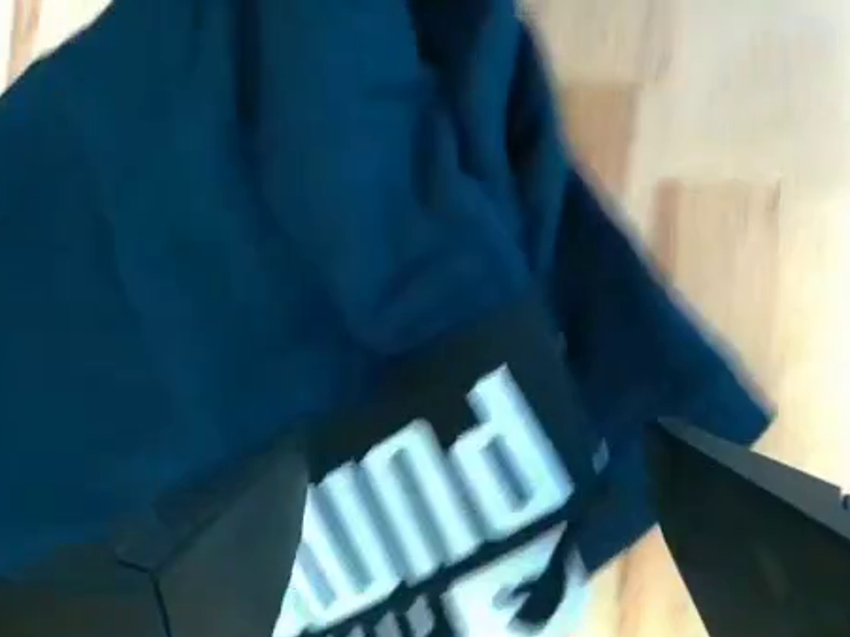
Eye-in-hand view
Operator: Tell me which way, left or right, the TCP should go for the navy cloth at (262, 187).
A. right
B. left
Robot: B.
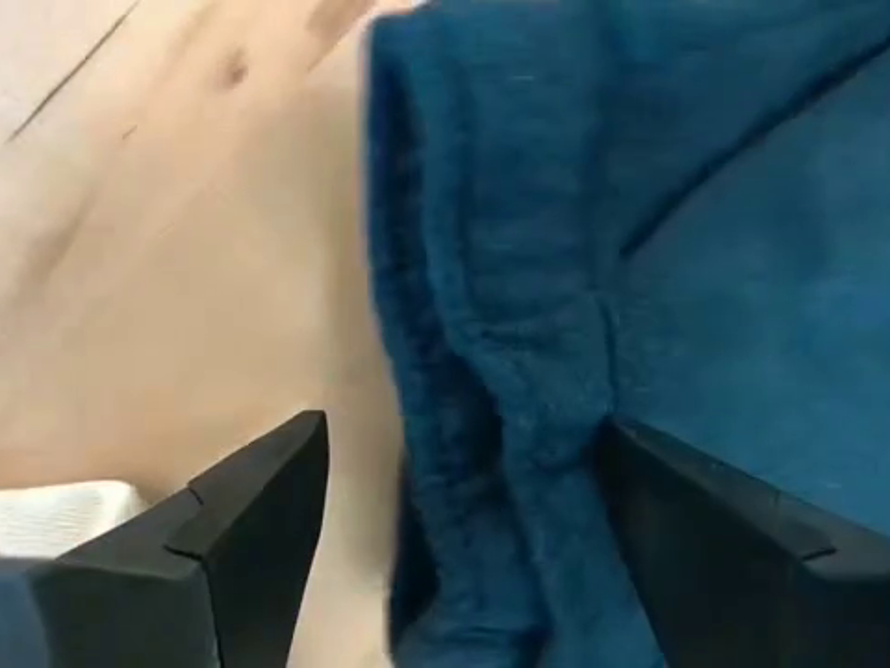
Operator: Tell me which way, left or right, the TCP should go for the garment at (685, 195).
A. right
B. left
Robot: A.
